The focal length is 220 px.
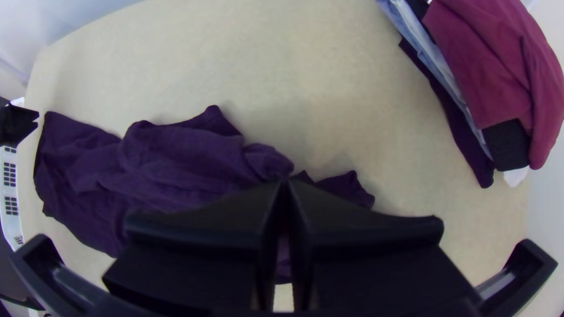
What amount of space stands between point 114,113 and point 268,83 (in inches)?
9.21

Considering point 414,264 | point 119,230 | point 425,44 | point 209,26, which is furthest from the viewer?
point 209,26

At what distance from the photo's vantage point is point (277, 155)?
22.2 centimetres

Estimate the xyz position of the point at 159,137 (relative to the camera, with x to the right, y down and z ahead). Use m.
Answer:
(-0.134, -0.019, 0.217)

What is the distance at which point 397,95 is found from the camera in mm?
239

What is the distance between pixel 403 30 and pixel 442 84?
0.085 metres

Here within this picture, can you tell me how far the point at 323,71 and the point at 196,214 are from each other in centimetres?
23.5

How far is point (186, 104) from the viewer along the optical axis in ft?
0.825

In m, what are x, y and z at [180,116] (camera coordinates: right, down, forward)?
(-0.124, -0.048, 0.250)

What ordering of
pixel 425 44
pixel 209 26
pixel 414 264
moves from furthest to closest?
pixel 209 26 → pixel 425 44 → pixel 414 264

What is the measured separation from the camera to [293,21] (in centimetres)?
25.2

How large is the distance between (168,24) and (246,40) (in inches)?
5.52

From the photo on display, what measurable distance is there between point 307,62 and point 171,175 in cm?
20.1

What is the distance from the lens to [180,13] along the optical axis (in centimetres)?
26.4

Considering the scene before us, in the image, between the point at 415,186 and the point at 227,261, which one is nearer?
the point at 227,261

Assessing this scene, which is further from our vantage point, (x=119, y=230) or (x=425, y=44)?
(x=119, y=230)

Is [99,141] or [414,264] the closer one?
[414,264]

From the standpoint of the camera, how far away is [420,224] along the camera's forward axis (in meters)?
0.042

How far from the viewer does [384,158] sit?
235 mm

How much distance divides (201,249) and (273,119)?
214 mm

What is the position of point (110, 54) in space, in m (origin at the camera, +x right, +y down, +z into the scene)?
(-0.298, -0.164, 0.267)

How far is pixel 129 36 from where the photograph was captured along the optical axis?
267 millimetres

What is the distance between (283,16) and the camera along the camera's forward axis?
0.831 feet
